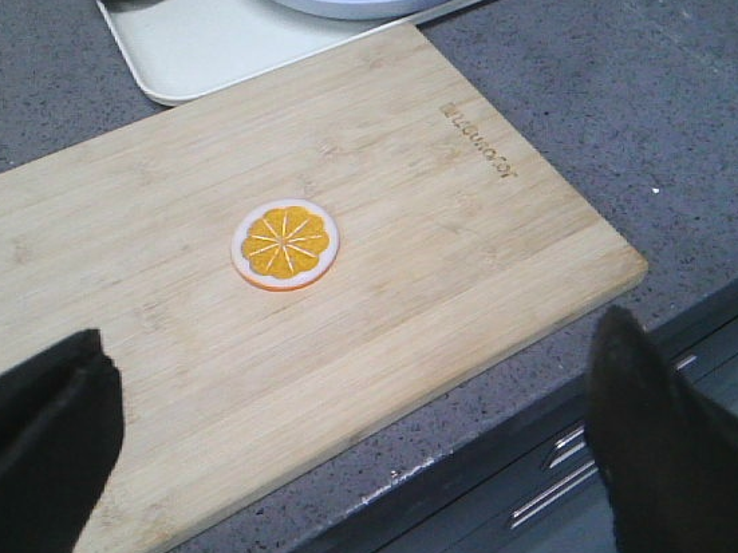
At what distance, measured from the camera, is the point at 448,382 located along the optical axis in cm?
31.1

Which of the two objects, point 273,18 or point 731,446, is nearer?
point 731,446

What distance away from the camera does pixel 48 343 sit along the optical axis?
1.064ft

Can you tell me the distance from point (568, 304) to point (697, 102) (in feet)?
0.590

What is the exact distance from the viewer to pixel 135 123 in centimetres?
40.3

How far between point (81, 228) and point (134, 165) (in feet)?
0.164

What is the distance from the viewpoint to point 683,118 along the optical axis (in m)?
0.401

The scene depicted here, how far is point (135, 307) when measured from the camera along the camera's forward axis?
334 millimetres

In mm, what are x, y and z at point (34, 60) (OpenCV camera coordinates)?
(-236, -152, 460)

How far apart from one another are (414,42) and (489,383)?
0.787ft

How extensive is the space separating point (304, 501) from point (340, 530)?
2.1 centimetres

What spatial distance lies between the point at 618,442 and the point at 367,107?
0.341 meters

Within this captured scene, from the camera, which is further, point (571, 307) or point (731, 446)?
point (571, 307)

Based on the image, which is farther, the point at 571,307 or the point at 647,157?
the point at 647,157

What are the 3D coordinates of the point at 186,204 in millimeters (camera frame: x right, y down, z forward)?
(-103, -41, 369)

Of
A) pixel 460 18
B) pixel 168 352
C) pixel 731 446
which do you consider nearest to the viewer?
pixel 731 446

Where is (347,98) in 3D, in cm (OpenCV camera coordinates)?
(-1.4, -11.3, 41.2)

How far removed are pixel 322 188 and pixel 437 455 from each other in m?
0.161

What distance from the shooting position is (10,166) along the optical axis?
405 millimetres

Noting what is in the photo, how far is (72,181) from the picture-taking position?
378 mm

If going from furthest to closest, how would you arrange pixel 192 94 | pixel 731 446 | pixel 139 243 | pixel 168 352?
pixel 192 94, pixel 139 243, pixel 168 352, pixel 731 446

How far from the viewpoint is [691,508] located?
78 mm

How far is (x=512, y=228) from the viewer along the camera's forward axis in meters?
0.353
